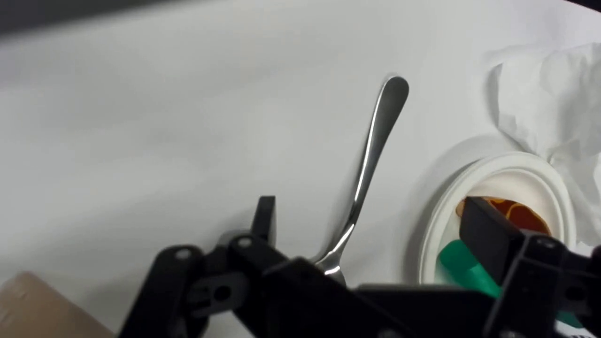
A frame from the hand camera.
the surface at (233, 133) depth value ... 18.4 cm
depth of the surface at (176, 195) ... 17.7 cm
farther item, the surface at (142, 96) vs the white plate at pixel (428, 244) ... the white plate at pixel (428, 244)
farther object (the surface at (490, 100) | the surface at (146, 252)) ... the surface at (490, 100)
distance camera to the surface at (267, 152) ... 19.2 cm
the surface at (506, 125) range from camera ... 24.9 cm
